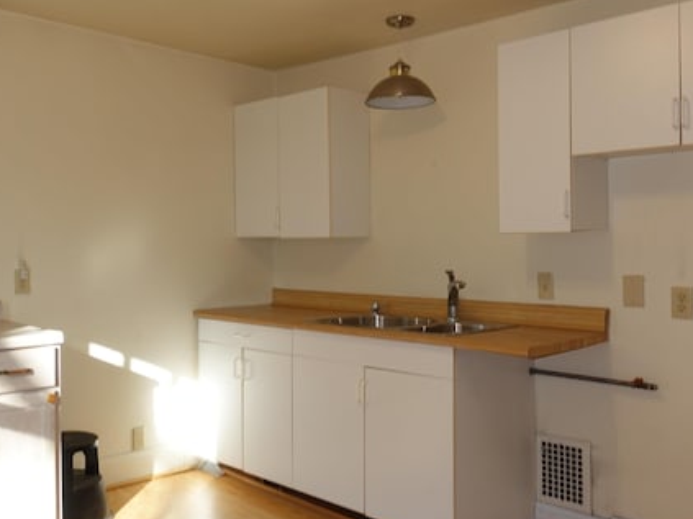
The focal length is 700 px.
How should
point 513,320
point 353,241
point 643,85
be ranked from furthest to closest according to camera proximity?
point 353,241, point 513,320, point 643,85

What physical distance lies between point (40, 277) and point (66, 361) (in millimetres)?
446

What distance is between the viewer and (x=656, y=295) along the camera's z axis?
300cm

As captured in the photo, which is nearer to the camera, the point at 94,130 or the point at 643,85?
the point at 643,85

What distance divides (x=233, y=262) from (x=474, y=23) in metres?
1.91

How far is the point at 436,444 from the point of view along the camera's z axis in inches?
113

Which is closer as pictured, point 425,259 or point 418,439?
point 418,439

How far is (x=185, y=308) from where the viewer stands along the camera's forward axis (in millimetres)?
3985

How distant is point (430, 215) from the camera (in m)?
3.70

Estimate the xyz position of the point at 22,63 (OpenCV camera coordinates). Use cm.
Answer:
(-155, -94, 324)

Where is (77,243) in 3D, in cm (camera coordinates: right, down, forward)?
(-137, -8, 347)

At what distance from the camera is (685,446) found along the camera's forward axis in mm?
2935

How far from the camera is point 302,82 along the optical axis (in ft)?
14.2

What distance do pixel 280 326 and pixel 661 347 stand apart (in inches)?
65.2

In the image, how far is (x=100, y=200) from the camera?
11.7ft

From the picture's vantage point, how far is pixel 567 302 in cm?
322

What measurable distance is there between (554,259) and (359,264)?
3.76ft

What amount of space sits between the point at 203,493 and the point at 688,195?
8.66 feet

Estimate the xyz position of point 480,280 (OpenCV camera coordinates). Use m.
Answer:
(0.65, 0.10, 3.50)

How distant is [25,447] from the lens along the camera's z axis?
2644 mm

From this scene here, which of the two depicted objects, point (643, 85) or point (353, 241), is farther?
point (353, 241)

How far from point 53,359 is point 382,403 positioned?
138 centimetres

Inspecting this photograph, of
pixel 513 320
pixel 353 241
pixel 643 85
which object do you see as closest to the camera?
pixel 643 85
